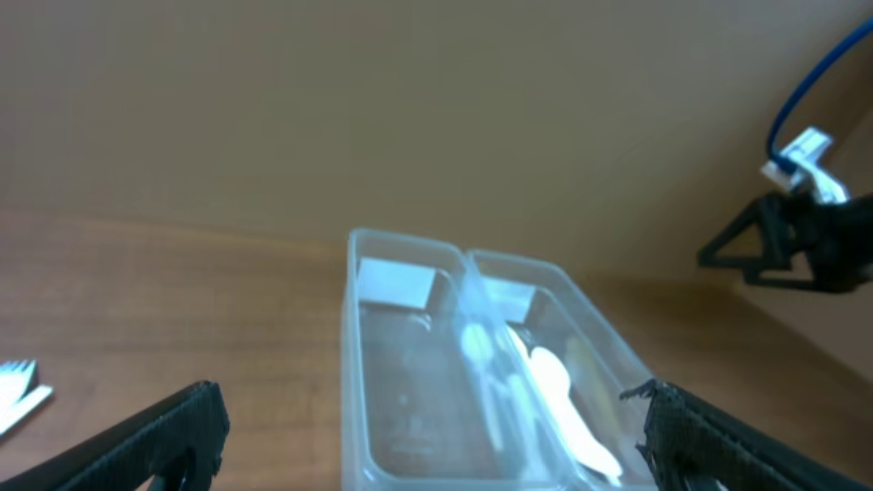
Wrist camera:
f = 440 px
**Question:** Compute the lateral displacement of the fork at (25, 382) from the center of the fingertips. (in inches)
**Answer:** 11.9 inches left

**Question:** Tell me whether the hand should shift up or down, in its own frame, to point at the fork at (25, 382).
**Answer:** down

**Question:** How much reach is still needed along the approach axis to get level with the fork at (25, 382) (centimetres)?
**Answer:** 17.4 centimetres

